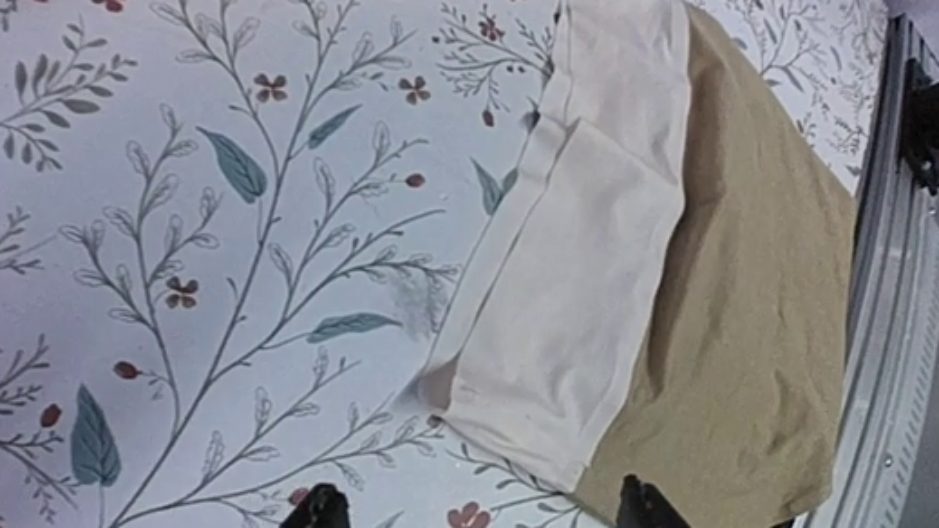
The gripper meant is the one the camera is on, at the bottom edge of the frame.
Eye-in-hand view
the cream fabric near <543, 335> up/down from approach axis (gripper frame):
Down 7.1 cm
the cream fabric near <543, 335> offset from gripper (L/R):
Right 2.4 cm
